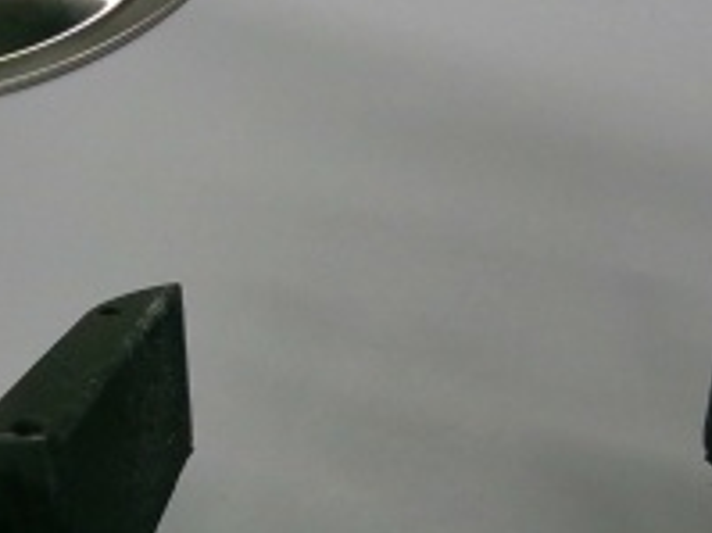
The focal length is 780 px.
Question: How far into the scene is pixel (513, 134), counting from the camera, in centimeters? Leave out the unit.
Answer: 15.7

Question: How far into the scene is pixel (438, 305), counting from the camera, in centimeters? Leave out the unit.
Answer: 13.6

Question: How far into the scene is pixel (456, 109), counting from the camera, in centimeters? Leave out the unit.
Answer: 16.2

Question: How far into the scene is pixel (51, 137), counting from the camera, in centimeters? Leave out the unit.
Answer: 16.7

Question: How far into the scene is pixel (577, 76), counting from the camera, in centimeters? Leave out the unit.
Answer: 16.5

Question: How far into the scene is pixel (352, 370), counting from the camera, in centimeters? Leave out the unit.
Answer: 13.1

